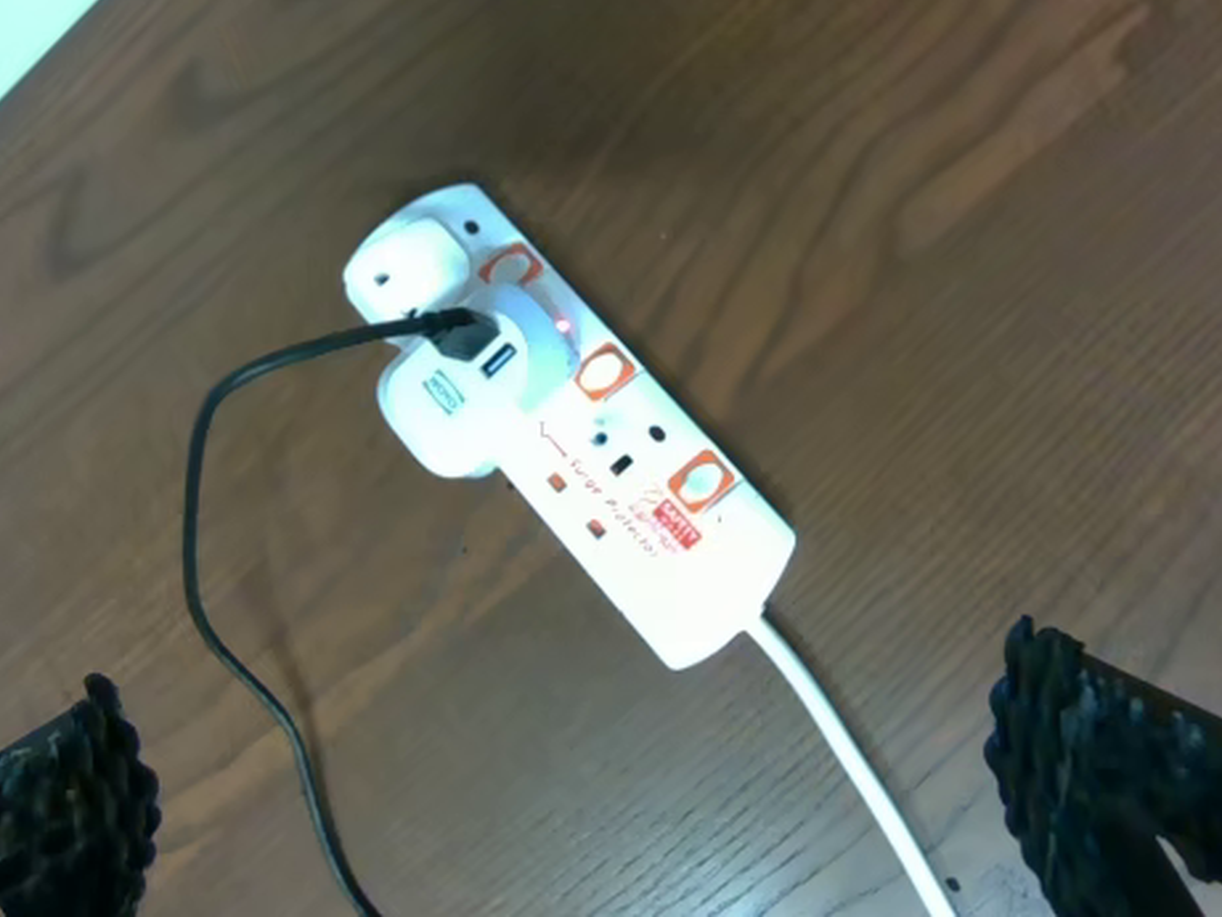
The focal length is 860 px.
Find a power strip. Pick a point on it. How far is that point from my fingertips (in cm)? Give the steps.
Where the fingertips would meet: at (539, 752), depth ≈ 9.5 cm
Power strip: at (552, 412), depth ≈ 32.3 cm
Ahead = object depth − fingertip depth = 32.3 − 9.5 = 22.8 cm
Right of the fingertips ≈ 0.5 cm
Down from the fingertips ≈ -4.4 cm
Straight-line distance = √(ahead² + right² + down²) = √(22.8² + 0.5² + (-4.4)²) = 23.2 cm
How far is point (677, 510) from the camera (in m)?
0.311
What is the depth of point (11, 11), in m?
0.397
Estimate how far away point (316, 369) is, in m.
0.377
